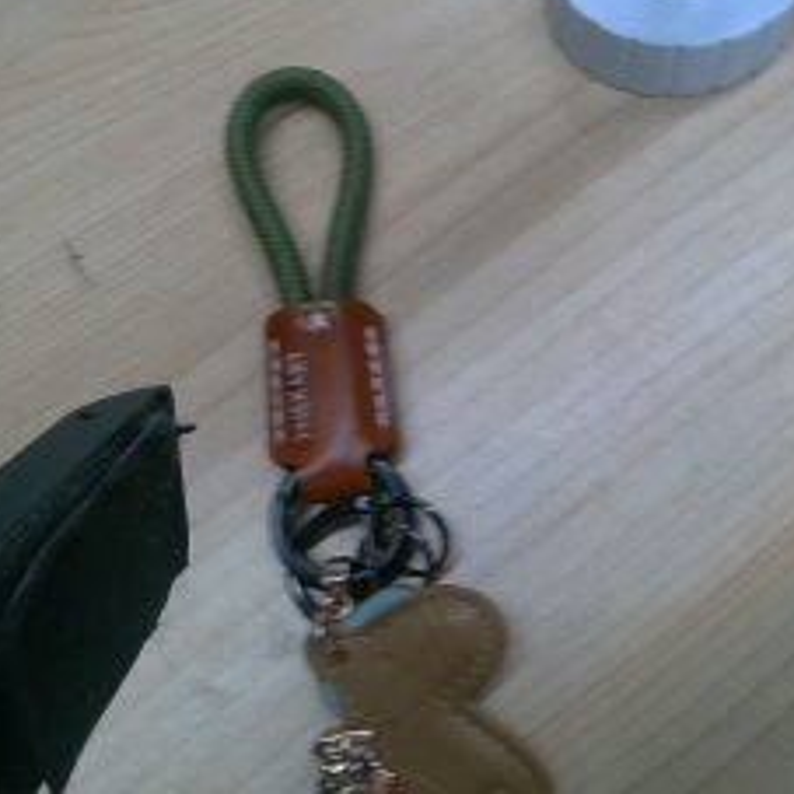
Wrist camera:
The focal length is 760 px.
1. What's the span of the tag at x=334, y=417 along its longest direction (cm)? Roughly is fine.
4 cm
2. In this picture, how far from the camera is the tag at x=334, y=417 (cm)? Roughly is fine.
14 cm
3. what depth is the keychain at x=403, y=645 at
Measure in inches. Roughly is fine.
5 in
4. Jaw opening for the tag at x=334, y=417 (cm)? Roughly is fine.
2 cm
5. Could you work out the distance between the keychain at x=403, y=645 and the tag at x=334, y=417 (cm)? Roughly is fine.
4 cm
